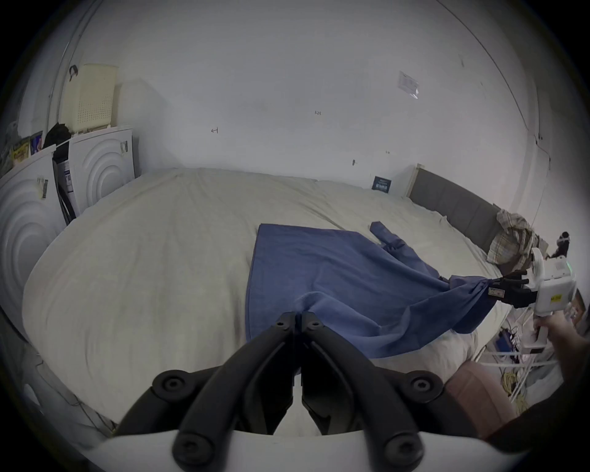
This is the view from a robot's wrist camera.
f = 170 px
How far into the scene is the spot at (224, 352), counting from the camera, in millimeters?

204 millimeters

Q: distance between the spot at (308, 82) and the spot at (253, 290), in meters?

1.198 meters

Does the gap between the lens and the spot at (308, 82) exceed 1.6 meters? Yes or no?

no

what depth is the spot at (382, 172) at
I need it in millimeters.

1235 millimeters

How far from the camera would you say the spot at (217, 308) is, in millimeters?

261 millimeters

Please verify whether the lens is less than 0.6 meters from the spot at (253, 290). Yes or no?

yes

